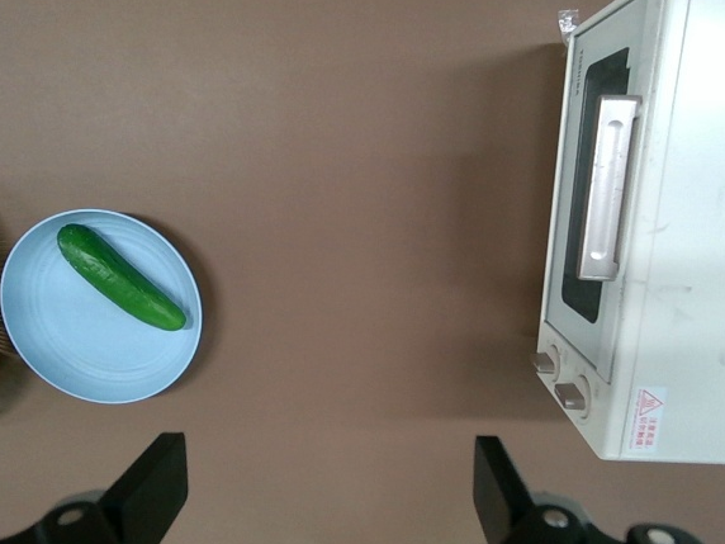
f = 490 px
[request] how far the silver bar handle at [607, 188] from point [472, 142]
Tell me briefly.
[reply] 0.21m or so.
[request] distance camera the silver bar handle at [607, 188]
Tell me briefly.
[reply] Approximately 0.35m.
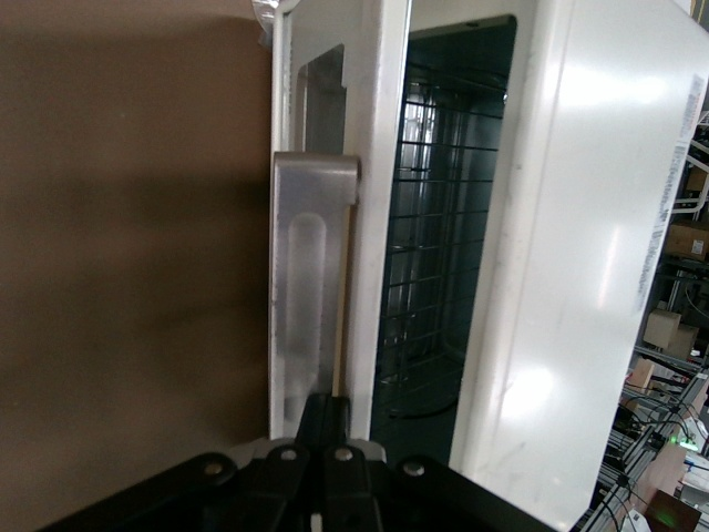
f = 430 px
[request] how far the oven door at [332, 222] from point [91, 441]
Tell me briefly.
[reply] 0.25m or so.
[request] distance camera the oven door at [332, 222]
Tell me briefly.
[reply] Approximately 0.14m.
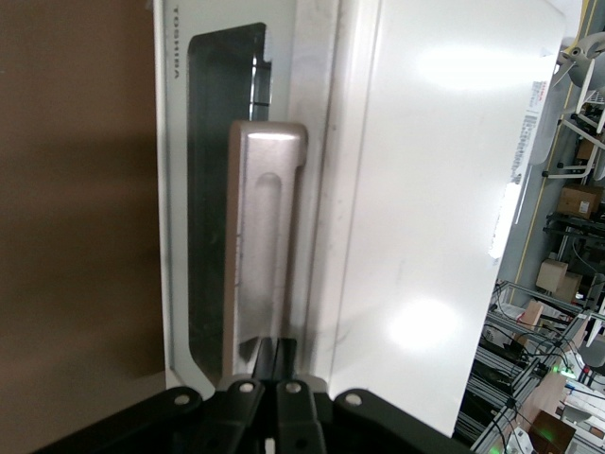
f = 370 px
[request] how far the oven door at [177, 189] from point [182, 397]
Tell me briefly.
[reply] 0.18m or so.
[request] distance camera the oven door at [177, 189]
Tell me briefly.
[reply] Approximately 0.26m.
